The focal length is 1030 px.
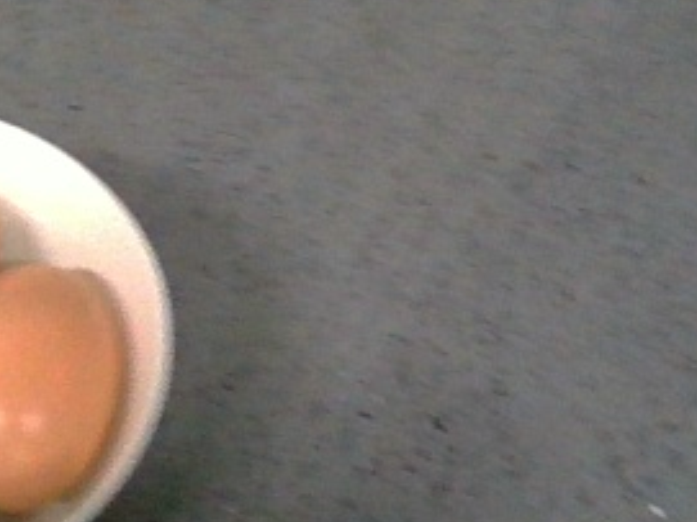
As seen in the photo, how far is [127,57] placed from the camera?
0.325m

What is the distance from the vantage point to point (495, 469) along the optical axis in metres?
0.281

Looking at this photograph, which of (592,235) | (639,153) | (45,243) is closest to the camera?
(45,243)

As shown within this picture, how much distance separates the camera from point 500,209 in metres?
0.335

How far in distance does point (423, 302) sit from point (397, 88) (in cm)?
8.7

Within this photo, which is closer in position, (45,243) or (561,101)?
(45,243)

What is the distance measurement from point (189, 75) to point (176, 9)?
0.031m

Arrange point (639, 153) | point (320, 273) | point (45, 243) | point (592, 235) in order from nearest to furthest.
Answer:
point (45, 243), point (320, 273), point (592, 235), point (639, 153)

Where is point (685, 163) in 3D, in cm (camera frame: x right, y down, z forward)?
(12.0, -3.5, 37.5)

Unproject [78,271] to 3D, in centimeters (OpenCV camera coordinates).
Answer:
(-6.5, 0.2, 24.3)

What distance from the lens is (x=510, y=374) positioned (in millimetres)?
300

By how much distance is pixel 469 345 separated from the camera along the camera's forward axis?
0.987ft

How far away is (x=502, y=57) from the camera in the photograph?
0.379 m

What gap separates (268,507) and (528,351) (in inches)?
3.74

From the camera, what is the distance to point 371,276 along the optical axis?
1.000ft

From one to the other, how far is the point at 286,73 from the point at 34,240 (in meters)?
0.125

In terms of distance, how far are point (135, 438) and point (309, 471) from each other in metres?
0.068

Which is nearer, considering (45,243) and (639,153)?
(45,243)

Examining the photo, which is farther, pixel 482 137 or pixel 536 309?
pixel 482 137

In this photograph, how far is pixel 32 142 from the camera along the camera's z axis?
9.35 inches

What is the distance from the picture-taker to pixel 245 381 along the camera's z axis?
273mm

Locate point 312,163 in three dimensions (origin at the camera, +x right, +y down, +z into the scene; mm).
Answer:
(-12, -31, 323)

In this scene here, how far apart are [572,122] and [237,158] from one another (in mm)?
127
